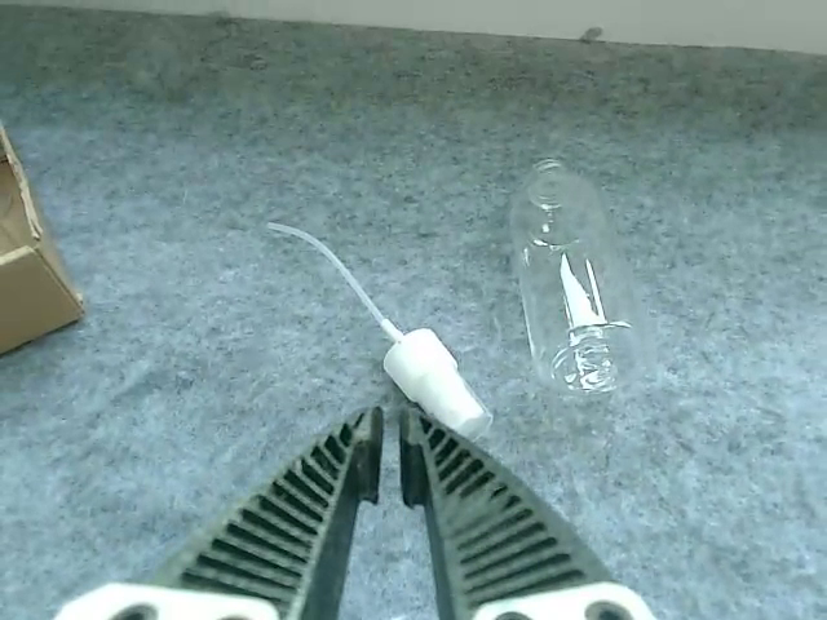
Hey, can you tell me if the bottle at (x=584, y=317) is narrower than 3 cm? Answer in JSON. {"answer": false}
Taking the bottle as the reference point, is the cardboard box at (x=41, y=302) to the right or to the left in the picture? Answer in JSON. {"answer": "left"}
